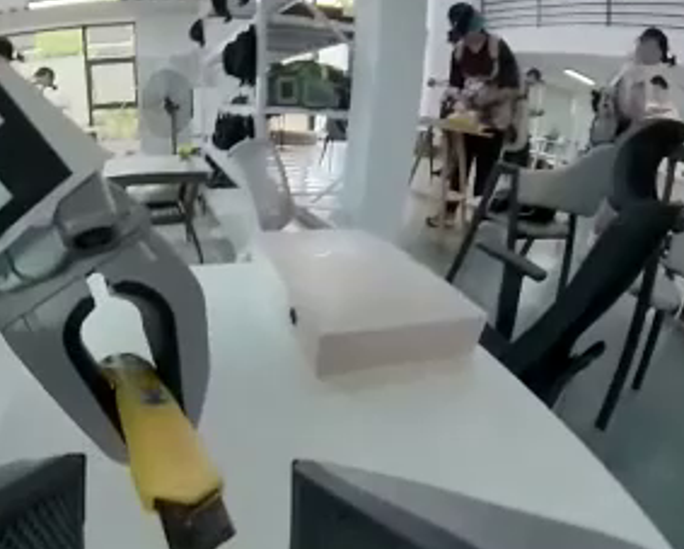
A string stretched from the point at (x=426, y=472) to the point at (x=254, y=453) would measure 16.2cm.
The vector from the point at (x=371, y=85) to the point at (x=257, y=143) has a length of 55.6cm.
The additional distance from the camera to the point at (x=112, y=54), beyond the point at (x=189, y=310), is 387.7cm.
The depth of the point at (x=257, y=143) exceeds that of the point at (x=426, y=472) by 114.7cm.
